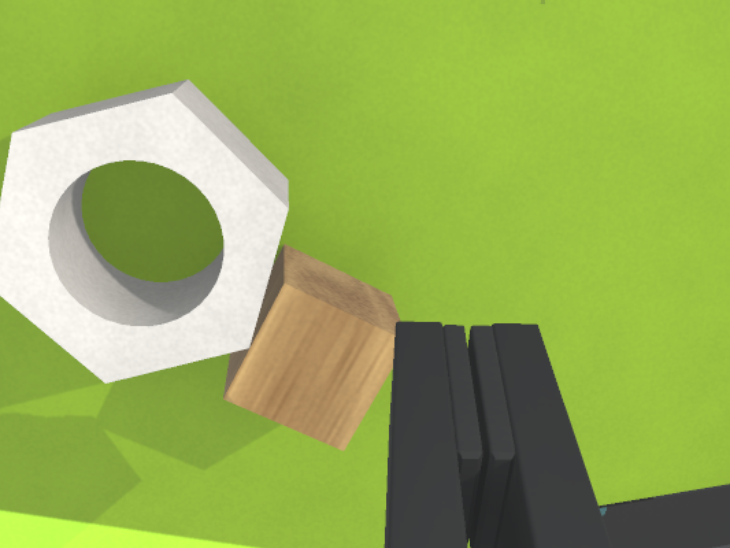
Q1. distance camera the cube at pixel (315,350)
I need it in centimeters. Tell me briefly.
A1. The cube at pixel (315,350) sits about 12.6 cm away.

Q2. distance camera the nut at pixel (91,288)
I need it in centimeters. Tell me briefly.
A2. The nut at pixel (91,288) sits about 12.8 cm away.

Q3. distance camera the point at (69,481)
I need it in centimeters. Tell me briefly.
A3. The point at (69,481) sits about 15.2 cm away.

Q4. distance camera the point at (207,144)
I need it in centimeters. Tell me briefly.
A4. The point at (207,144) sits about 11.6 cm away.

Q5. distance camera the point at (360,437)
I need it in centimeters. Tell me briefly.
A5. The point at (360,437) sits about 15.5 cm away.

